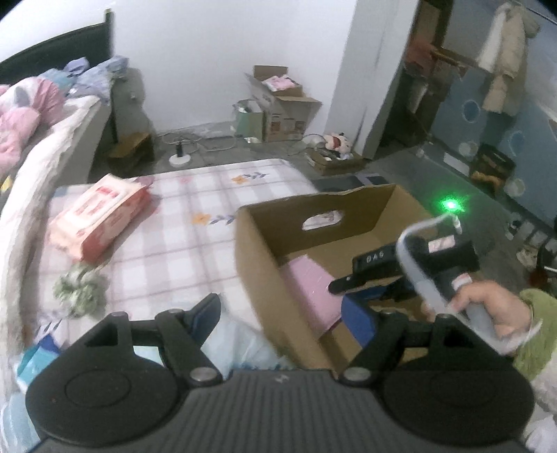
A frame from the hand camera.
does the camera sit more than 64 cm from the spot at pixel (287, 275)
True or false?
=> False.
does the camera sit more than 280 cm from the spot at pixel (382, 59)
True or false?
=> False.
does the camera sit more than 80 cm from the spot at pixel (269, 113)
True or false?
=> True.
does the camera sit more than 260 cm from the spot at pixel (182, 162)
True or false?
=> False.
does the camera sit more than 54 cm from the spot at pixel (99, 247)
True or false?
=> False.
